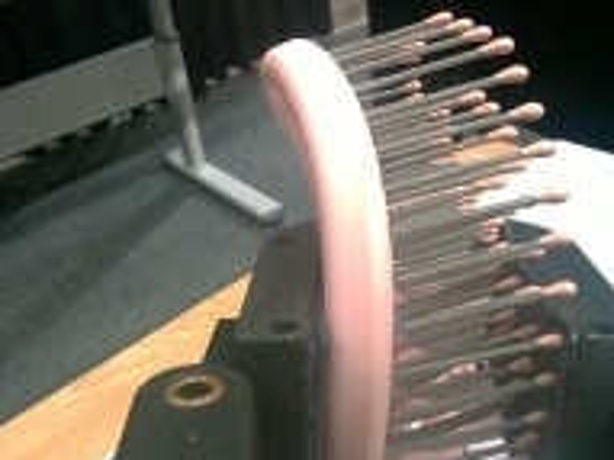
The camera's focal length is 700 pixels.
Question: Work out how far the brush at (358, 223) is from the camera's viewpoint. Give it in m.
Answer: 0.08 metres from the camera.

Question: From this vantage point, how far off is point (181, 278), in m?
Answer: About 1.64 metres from the camera.

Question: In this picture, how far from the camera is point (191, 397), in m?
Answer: That's 0.07 metres.

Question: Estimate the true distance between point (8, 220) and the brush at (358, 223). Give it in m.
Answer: They're about 2.03 metres apart.

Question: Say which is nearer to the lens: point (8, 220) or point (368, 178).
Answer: Point (368, 178), it seems.

